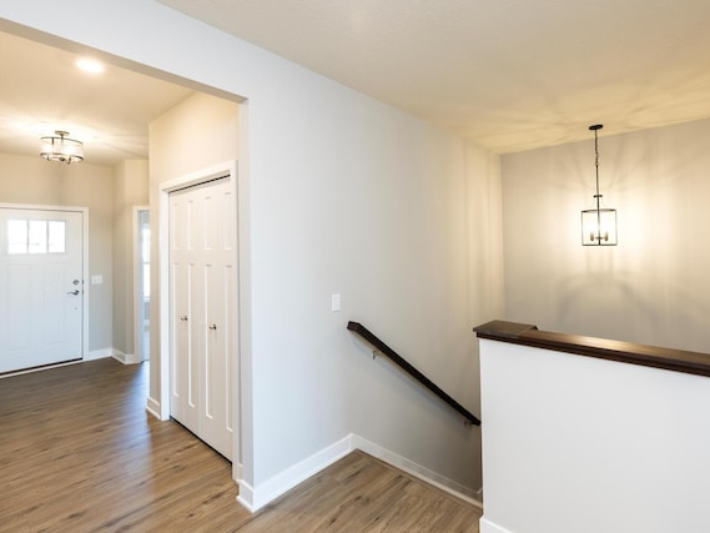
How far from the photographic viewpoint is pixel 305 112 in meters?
2.46

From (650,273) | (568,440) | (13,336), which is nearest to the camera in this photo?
(568,440)

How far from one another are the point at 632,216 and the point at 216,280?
4030 mm

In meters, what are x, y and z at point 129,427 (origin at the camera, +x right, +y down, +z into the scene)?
(-1.88, 1.34, 3.18)

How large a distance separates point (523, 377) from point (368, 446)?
1.47m

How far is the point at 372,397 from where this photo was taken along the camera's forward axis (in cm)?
292

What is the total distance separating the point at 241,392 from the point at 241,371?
141mm

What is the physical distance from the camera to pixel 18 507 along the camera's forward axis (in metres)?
2.18

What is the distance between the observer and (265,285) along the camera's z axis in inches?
87.5

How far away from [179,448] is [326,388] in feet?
4.13

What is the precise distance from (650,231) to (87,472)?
5.16m

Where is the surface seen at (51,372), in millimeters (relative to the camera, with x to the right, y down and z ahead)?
(-3706, 1296, 4677)

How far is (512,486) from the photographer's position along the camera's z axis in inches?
72.5

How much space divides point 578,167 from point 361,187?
2777 mm

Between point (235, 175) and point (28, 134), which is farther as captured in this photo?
point (28, 134)

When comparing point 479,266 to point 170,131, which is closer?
point 170,131

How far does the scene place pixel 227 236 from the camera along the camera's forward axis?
8.46 feet

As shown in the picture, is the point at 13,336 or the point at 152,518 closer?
the point at 152,518

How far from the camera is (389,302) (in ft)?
10.1

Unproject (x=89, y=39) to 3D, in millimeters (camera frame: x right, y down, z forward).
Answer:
(-1120, -957, 1612)

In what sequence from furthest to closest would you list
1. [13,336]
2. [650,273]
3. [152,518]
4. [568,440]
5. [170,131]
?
[13,336], [650,273], [170,131], [152,518], [568,440]

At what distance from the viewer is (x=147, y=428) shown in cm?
316

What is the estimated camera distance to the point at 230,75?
6.84 ft
